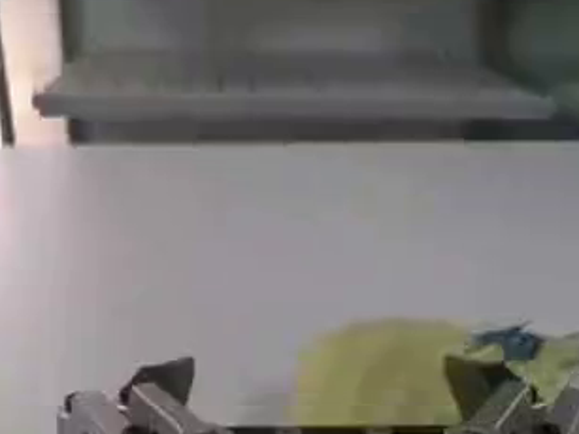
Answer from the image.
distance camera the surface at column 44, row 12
It's about 1.382 metres away.

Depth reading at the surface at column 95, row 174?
About 0.504 metres from the camera.

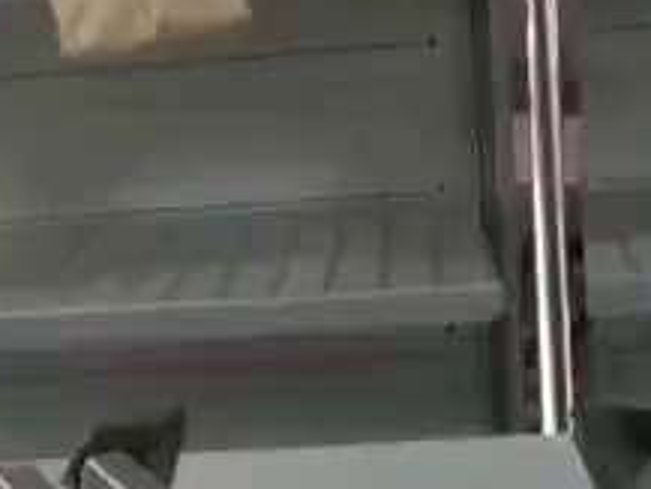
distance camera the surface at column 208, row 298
It's about 1.067 metres away.

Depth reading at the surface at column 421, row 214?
About 1.303 metres from the camera.

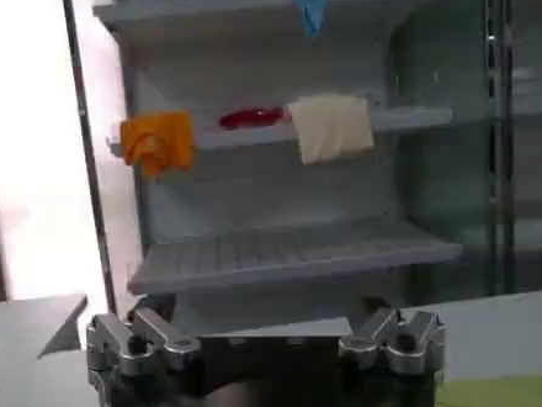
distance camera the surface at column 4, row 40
It's about 1.482 metres away.

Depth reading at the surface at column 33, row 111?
About 1.528 metres from the camera.

